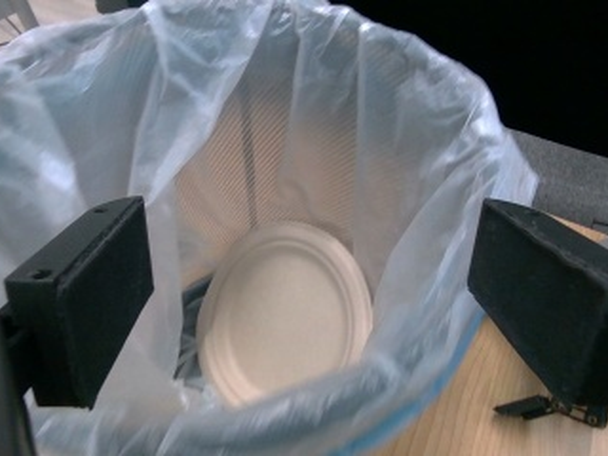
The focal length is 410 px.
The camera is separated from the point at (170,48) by 23.3 cm.
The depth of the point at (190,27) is 23.7 cm.
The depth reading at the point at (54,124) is 20.6 cm.
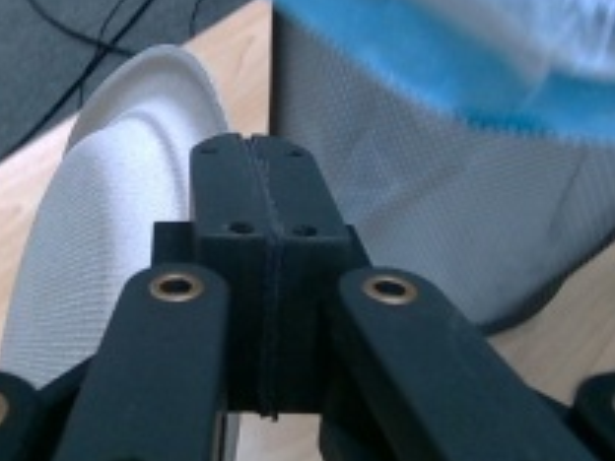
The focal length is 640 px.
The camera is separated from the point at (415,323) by 7.4 cm.
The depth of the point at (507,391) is 6.5 cm.
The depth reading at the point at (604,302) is 44.5 cm.
